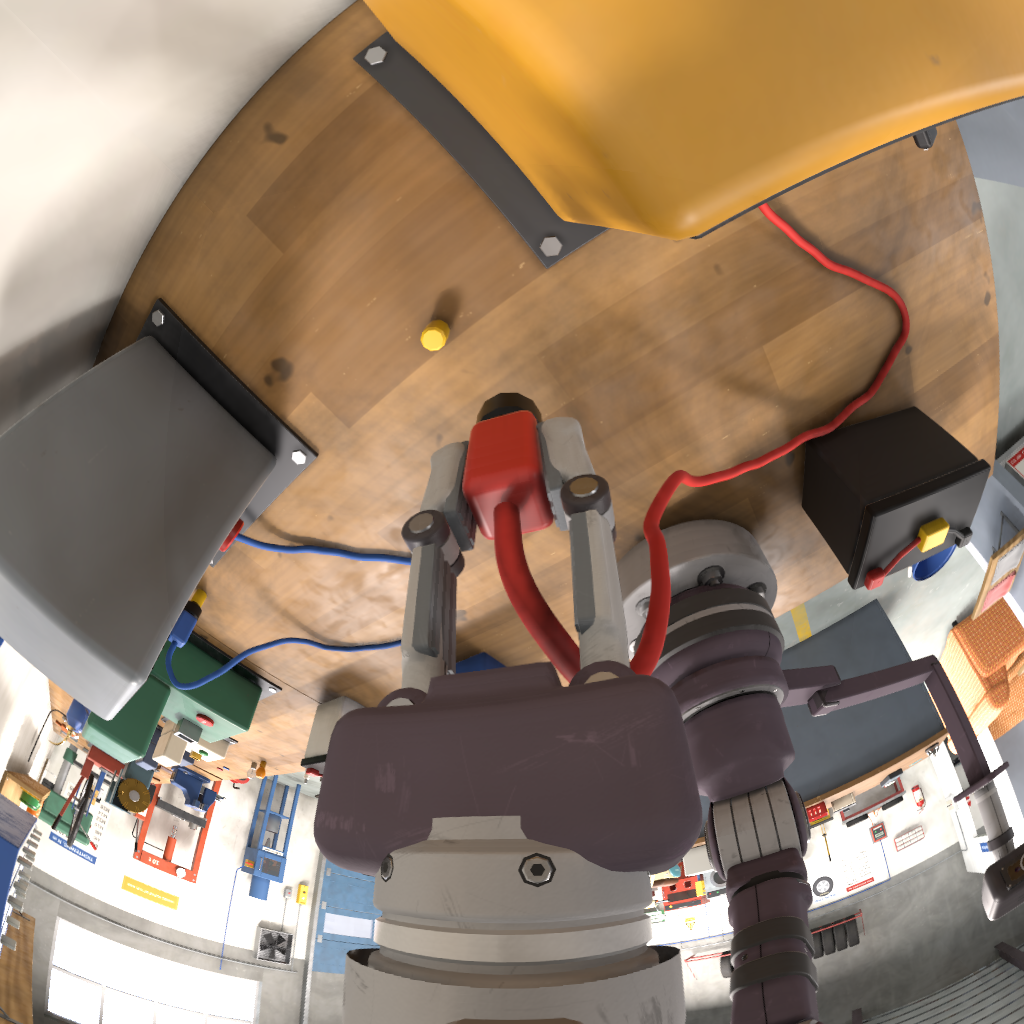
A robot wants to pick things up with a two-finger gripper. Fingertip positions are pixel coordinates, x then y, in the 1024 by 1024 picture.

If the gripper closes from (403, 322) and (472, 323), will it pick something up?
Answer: Yes

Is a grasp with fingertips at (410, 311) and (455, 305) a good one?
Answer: No

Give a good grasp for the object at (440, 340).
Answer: [[412, 317], [462, 345]]

